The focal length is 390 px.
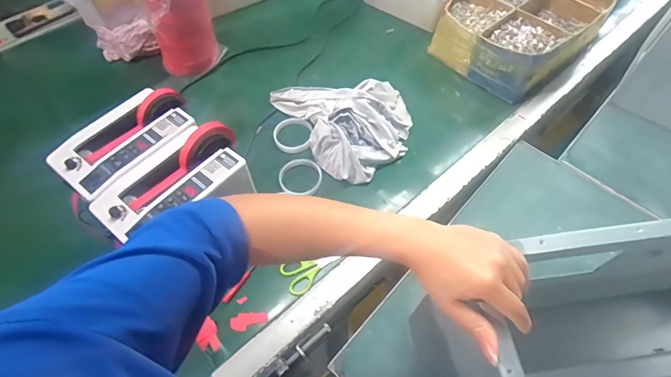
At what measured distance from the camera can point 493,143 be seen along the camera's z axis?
0.796 meters

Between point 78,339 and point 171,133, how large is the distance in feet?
1.557

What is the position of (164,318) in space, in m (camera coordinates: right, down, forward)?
(-0.121, 0.092, 0.272)

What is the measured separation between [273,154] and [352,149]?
17.1 cm

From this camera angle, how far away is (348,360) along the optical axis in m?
0.588

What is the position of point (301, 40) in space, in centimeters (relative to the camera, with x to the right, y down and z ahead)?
(-9.0, -38.4, 100.0)

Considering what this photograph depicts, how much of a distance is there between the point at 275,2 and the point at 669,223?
3.372 feet

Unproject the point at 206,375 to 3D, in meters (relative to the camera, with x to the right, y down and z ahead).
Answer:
(-0.197, 0.284, 0.586)

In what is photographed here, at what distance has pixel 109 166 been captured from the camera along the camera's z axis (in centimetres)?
59.6

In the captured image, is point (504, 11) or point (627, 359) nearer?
point (627, 359)

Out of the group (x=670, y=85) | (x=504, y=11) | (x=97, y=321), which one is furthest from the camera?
(x=504, y=11)

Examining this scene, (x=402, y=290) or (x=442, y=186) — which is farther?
(x=442, y=186)

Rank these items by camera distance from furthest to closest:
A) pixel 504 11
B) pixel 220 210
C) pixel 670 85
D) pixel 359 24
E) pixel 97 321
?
1. pixel 359 24
2. pixel 504 11
3. pixel 670 85
4. pixel 220 210
5. pixel 97 321

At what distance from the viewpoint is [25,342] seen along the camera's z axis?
0.659ft

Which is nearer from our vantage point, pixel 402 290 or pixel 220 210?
pixel 220 210

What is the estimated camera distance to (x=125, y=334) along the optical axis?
245 millimetres

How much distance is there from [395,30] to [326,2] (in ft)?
0.768

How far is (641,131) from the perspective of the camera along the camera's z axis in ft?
2.547

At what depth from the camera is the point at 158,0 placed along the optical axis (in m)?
0.781

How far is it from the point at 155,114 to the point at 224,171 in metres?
0.175

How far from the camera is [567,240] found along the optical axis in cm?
35.7

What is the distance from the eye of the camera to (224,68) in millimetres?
954

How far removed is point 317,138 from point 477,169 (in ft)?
1.051
